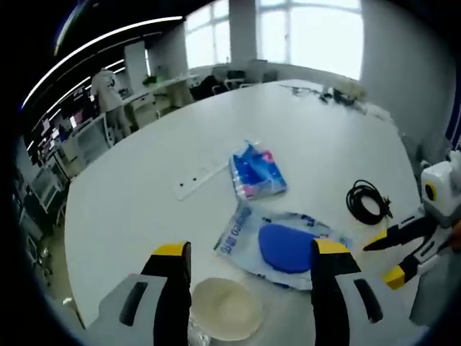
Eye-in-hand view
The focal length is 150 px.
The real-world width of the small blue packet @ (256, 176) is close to 108 mm.
